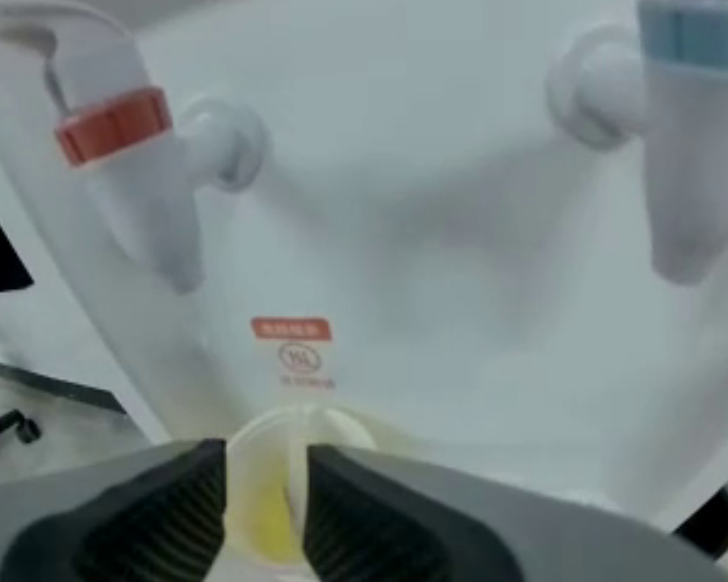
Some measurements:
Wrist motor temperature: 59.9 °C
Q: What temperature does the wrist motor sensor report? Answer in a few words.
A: 59.9 °C
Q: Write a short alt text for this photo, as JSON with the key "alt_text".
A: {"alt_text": "A gripper holding a cup in front of a water dispenser with two taps"}
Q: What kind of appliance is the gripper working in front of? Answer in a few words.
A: A white water dispenser
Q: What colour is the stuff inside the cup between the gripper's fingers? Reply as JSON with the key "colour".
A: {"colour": "yellow"}
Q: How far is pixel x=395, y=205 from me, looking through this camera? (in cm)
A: 11.0 centimetres
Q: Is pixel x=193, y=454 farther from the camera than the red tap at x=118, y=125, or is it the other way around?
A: pixel x=193, y=454
